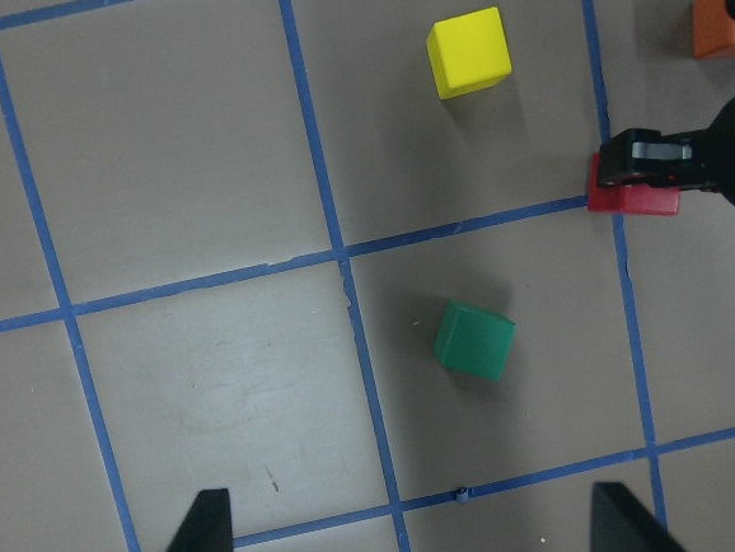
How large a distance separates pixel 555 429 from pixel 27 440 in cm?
47.5

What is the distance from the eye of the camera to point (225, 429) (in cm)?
52.5

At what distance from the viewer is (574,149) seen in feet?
1.661

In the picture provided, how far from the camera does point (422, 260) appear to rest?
0.513 m

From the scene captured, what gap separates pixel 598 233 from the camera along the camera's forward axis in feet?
1.694

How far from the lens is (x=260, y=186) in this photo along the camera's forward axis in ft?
1.638

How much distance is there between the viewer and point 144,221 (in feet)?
1.638

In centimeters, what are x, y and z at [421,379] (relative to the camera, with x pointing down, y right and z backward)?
(9.3, 4.8, -52.6)

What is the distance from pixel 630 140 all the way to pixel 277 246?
0.283 meters

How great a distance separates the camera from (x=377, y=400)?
1.728 ft

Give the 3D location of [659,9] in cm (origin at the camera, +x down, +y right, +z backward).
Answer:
(-22.3, 24.4, -49.5)

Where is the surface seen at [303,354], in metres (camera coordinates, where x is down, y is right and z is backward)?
(0.069, -0.057, -0.519)

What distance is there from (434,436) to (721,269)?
297 millimetres

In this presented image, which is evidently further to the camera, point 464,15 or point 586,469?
point 586,469

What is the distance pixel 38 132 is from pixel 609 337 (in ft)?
1.712

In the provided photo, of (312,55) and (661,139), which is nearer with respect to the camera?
(661,139)

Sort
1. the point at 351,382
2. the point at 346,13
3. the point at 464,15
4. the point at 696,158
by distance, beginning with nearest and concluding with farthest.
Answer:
1. the point at 696,158
2. the point at 464,15
3. the point at 346,13
4. the point at 351,382

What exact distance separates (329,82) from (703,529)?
0.538 m

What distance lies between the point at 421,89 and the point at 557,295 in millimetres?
214

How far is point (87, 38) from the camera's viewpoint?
47.9cm

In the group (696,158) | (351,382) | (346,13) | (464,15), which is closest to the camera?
(696,158)

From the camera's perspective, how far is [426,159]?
0.502 meters

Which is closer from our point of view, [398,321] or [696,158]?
[696,158]
